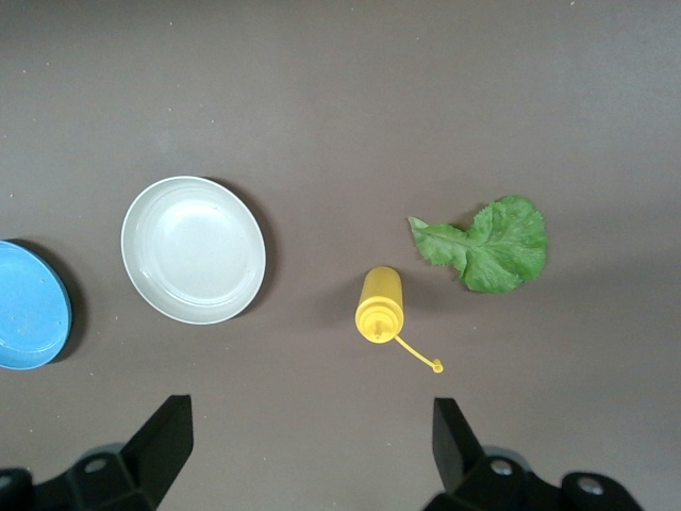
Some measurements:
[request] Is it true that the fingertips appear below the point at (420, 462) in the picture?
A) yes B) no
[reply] B) no
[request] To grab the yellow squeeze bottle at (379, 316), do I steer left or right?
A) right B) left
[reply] A) right
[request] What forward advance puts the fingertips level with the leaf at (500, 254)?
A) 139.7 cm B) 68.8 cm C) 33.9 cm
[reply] C) 33.9 cm
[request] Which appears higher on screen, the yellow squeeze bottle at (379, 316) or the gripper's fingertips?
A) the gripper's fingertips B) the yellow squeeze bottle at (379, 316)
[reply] B) the yellow squeeze bottle at (379, 316)
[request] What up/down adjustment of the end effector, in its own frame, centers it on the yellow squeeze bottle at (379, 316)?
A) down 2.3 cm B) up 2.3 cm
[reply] A) down 2.3 cm
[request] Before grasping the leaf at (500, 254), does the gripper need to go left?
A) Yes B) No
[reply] B) No
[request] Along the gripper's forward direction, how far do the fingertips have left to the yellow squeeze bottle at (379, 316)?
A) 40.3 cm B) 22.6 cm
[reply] B) 22.6 cm
